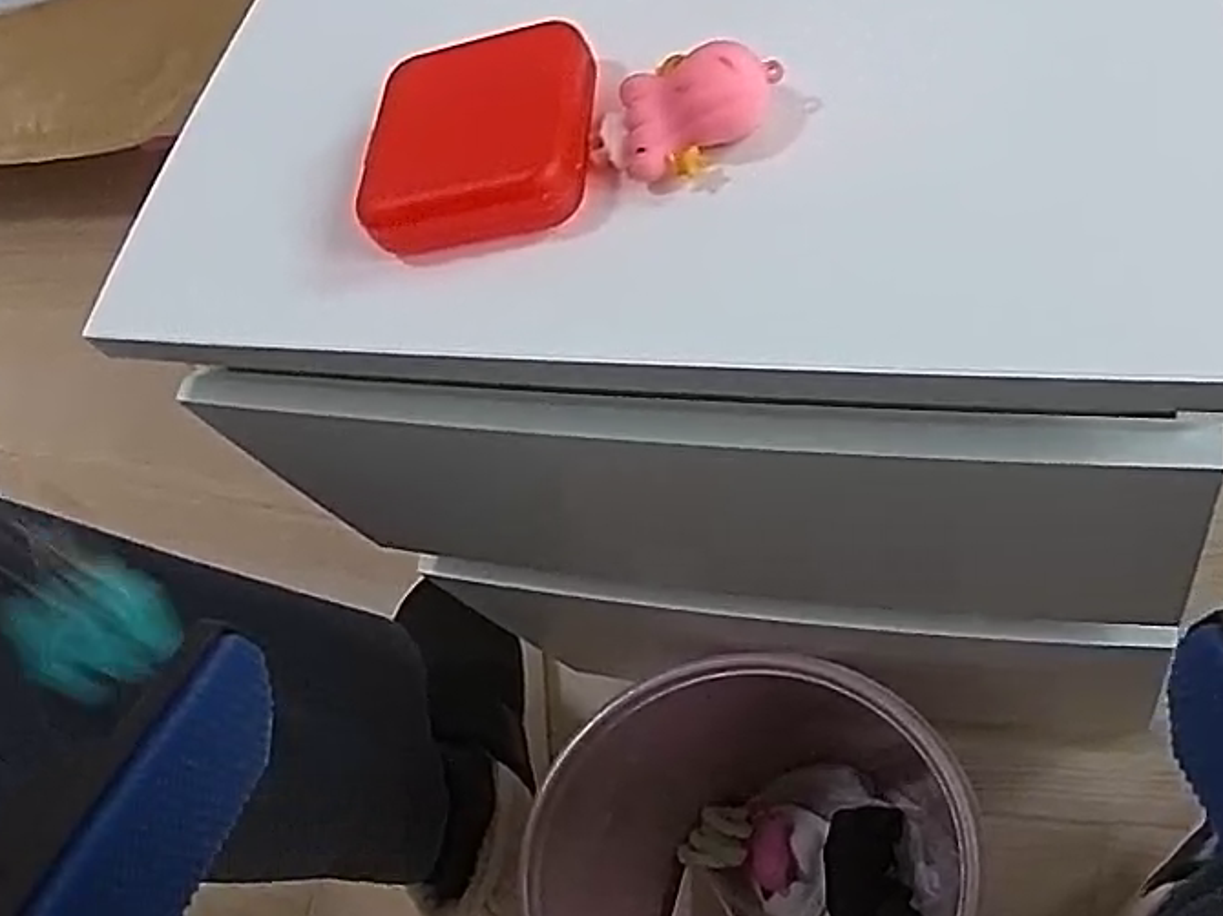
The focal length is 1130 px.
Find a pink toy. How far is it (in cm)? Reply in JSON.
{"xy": [705, 97], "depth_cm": 27.2}
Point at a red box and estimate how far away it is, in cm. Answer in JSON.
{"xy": [482, 130], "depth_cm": 28.8}
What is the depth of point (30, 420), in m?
1.07
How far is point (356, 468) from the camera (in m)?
0.38
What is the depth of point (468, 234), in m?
0.29
